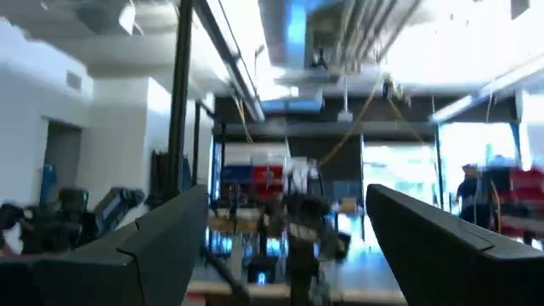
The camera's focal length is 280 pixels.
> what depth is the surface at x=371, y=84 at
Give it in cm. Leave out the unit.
383.5
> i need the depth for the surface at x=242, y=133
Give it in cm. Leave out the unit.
428.0
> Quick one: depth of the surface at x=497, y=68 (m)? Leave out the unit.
3.433
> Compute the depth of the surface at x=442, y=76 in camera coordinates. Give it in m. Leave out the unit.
3.615
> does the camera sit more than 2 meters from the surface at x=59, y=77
yes
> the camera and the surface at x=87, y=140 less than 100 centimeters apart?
no
